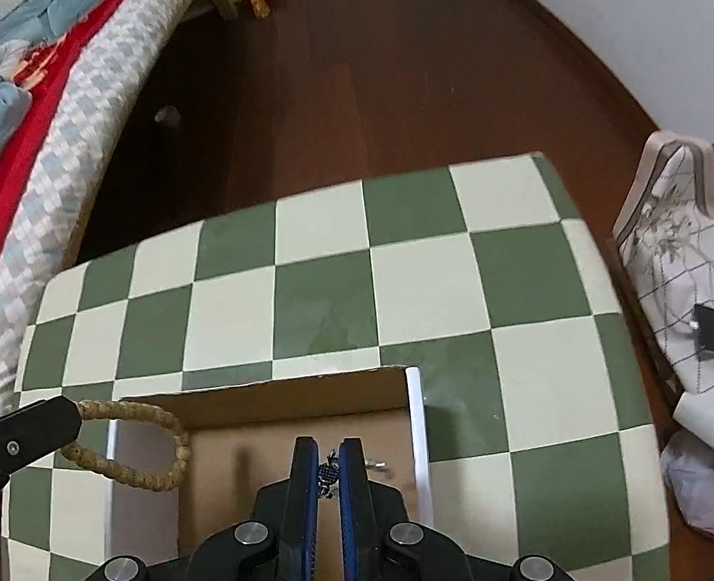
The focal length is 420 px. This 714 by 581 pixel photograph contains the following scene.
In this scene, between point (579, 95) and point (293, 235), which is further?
point (579, 95)

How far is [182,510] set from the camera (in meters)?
0.24

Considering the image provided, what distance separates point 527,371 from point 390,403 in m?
0.09

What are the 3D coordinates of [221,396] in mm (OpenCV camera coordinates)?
(-74, 57, 217)

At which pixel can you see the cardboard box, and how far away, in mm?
(302, 404), 235 mm

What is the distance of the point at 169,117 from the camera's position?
1285mm

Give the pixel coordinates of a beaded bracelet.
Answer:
(140, 445)

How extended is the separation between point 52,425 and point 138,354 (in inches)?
8.22

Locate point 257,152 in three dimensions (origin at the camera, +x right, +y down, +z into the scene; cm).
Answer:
(-26.8, -38.7, 110.2)

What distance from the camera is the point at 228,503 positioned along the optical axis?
243mm

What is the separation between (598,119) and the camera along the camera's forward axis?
3.088 ft

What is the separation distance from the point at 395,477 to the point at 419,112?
1013 millimetres

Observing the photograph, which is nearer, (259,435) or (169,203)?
(259,435)

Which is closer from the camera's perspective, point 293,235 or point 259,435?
point 259,435

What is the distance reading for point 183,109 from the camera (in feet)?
4.40

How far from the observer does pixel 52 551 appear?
242 millimetres

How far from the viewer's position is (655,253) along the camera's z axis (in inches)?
19.84

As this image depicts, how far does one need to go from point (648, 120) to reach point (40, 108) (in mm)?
1375

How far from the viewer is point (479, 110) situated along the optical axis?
1.02m
